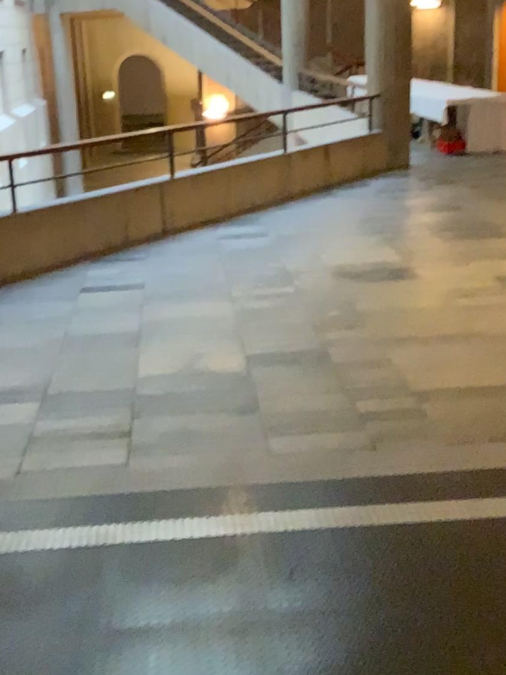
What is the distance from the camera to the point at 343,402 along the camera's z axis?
4.54 metres

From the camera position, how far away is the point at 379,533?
3319 millimetres

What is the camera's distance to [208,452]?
4.09 m

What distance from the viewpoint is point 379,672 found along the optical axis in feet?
8.37

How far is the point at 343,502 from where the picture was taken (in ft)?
11.7

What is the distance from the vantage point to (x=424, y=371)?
487cm

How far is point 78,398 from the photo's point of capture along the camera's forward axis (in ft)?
15.4

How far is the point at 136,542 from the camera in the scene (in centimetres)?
330
